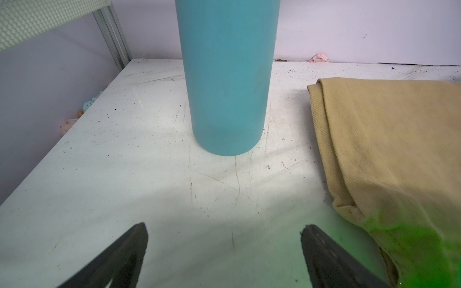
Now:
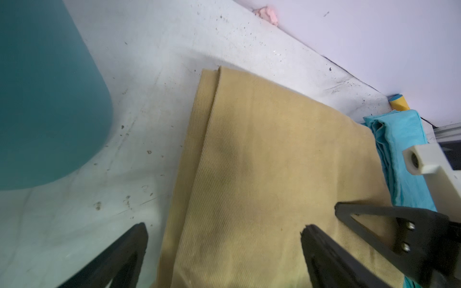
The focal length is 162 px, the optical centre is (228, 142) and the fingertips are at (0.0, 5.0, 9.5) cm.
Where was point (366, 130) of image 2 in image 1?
out of view
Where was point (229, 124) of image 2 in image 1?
[339, 102]
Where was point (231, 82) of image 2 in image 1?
[330, 82]
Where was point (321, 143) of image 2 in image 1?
[428, 105]
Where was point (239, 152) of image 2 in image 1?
[354, 115]
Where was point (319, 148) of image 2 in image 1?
[430, 108]
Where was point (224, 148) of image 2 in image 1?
[342, 114]
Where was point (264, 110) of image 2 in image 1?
[360, 91]
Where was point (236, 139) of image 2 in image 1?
[348, 108]
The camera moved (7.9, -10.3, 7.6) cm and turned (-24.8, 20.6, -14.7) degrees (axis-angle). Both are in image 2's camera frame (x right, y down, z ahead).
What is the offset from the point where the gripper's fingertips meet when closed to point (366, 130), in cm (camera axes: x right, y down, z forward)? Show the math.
Match in image 1: out of view, so can't triangulate
Depth ~ 22.9 cm
Right of the camera ~ 19.7 cm
Down from the camera ~ -1.5 cm
Offset = (right, down, depth) - fingertips = (19.7, -1.5, 22.9) - (0.0, 5.0, 9.5) = (19.7, -6.5, 13.4) cm
Between the fingers? no
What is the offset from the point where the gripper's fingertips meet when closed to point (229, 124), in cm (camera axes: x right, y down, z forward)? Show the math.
Match in image 1: (339, 102)
Lens distortion: small
With the camera's turn undone = (339, 102) rotated by (24.8, -20.6, 14.7) degrees = (294, 54)
Parallax in y = 54 - 124 = -70 px
Pixels from centre = 54 - 142 = -88 px
Depth = (focal length * move down - pixels from centre * move ahead) / parallax = (162 * (-10.3) - (-88) * 7.6) / (-70) = (-1668.6 - (-668.8)) / (-70) = -999.8 / (-70) = 14.3 cm
Right of the camera ~ 0.1 cm
Down from the camera ~ -1.4 cm
Offset = (right, down, depth) - fingertips = (0.1, -1.4, 14.3) - (0.0, 5.0, 9.5) = (0.1, -6.4, 4.8) cm
Between the fingers? no
